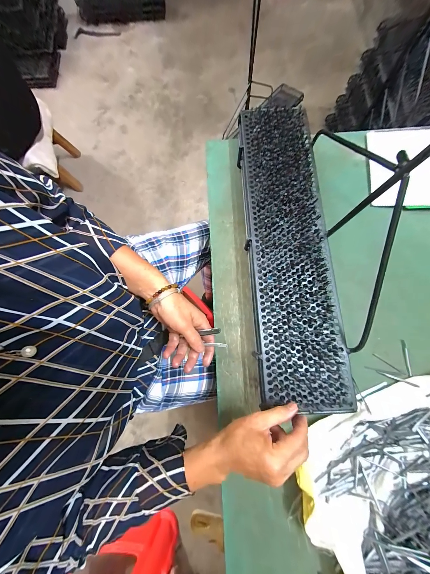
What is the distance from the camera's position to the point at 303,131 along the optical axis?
0.415 metres

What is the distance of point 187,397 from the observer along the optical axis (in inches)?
17.31

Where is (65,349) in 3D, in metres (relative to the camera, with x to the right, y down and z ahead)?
(-0.155, 0.065, 0.207)

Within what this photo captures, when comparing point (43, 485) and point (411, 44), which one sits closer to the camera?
point (43, 485)

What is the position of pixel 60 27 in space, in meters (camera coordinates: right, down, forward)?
(-1.262, -2.117, 1.634)

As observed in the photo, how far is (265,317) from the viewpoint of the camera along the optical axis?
0.348 m

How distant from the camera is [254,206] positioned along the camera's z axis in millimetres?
395

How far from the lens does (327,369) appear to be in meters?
0.326

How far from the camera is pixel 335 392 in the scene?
0.317m

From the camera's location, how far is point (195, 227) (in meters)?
0.565

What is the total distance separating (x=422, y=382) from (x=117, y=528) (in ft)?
1.755

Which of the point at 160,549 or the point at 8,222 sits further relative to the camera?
the point at 160,549

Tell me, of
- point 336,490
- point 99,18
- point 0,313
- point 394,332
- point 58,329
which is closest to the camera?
point 0,313

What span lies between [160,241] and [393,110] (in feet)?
3.792

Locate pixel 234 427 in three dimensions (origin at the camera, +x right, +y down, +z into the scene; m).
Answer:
(0.027, 0.192, 0.275)

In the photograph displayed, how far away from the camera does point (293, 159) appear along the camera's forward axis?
395 millimetres

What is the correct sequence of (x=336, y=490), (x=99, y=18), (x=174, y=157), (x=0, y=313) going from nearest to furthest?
(x=0, y=313), (x=336, y=490), (x=174, y=157), (x=99, y=18)

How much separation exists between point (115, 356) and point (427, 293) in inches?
23.11

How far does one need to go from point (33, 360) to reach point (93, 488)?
0.680ft

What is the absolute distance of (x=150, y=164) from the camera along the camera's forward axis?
4.238 feet

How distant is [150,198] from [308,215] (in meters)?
1.147

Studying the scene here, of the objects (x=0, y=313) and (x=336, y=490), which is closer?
(x=0, y=313)

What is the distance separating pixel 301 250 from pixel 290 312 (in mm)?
116
